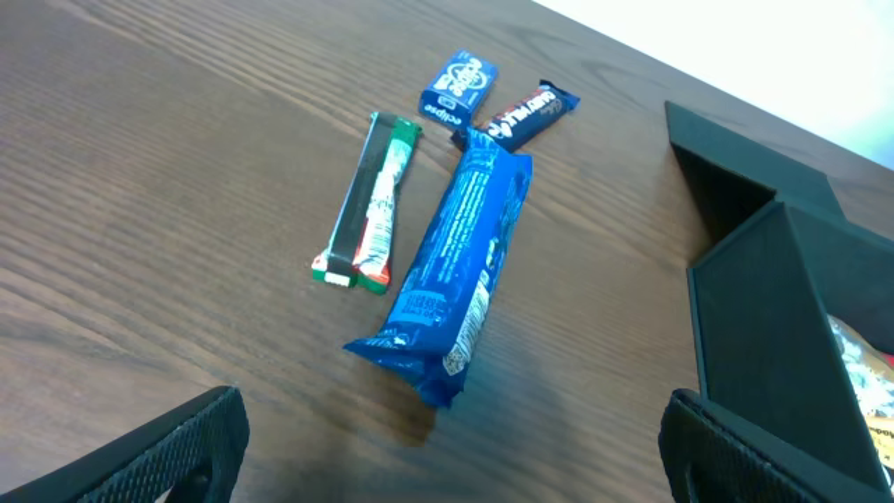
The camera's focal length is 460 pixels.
Prompt: Is it an upward or downward move in the gripper's image to point at the small blue packet located at column 451, row 98?
Response: up

Prompt: With respect to the gripper, is the long blue packet located at column 421, row 347 located on the left or on the right?
Response: left

Prompt: Looking at the image, how far left or right of the fingertips is the small blue packet located at column 451, row 98 (cm)? Use signs: + is right.
Response: +0.1

